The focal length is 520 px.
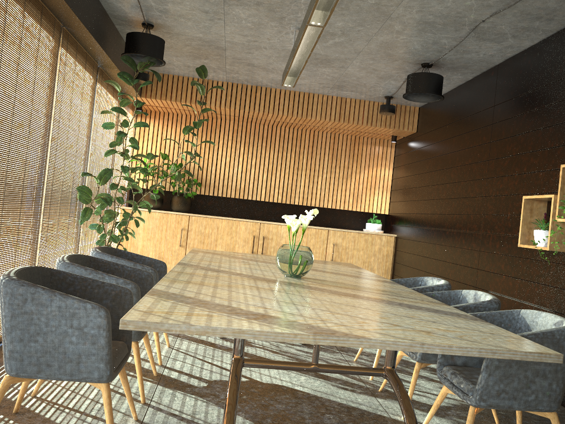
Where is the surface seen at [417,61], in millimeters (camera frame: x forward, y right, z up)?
(6541, 1695, 1887)

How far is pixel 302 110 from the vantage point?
28.7ft

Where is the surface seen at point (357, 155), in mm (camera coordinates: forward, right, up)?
(10013, 1426, 1086)

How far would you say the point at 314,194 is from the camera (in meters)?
9.93

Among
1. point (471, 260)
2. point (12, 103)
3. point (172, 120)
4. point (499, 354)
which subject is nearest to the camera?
point (499, 354)

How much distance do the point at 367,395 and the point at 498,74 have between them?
419 cm

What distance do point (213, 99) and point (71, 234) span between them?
3.37 meters

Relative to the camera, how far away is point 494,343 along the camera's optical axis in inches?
88.9

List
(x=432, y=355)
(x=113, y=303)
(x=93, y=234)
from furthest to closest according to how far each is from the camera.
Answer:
(x=93, y=234)
(x=432, y=355)
(x=113, y=303)

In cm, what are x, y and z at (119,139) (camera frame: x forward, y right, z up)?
(701, -217, 96)

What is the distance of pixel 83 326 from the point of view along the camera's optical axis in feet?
8.86

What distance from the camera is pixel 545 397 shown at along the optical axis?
118 inches

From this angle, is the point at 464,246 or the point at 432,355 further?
the point at 464,246

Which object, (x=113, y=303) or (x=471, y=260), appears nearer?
(x=113, y=303)

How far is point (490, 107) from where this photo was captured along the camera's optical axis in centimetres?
642

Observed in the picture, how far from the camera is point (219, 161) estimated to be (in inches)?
384

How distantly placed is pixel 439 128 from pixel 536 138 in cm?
270

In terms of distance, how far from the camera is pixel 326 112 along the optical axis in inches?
347

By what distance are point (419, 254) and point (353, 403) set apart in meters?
4.55

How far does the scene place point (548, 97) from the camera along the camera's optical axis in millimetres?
5201

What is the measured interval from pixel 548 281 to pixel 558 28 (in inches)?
96.9

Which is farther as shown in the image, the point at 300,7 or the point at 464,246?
the point at 464,246

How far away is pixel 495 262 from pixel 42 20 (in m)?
5.25
